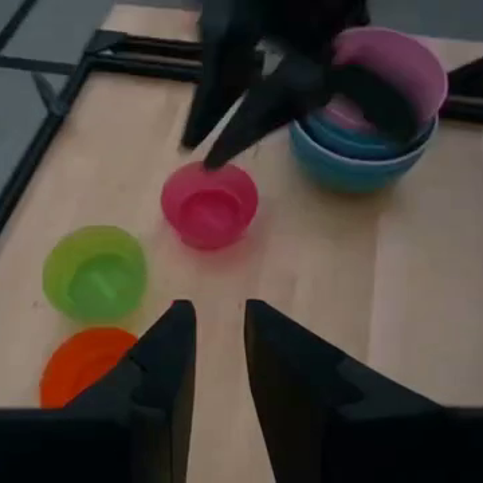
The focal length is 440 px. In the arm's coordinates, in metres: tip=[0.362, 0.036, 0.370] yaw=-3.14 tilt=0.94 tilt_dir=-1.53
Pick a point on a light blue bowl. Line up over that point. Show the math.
Light blue bowl: at (349, 175)
Going straight down, the gripper lands at: (215, 478)
Offset right in the image ≈ 0.165 m
Offset up in the image ≈ 0.304 m
Image right, in the arm's axes = (cos(yaw), sin(yaw)) = (cos(-3.14), sin(-3.14)) = (-1.000, -0.002)
Image up, in the arm's axes = (-sin(yaw), cos(yaw)) = (0.002, -1.000)
Move = offset right · image right + offset up · image up = 0.165 · (-1.000, -0.002) + 0.304 · (0.002, -1.000) = (-0.164, -0.304) m
Target = tip + move = (0.362, 0.036) + (-0.164, -0.304) = (0.198, -0.268) m
Distance to move = √((-0.164)² + (-0.304)²) = 0.345 m
Already lined up (within 0.02 m)? 0.345 ≥ 0.02, so no
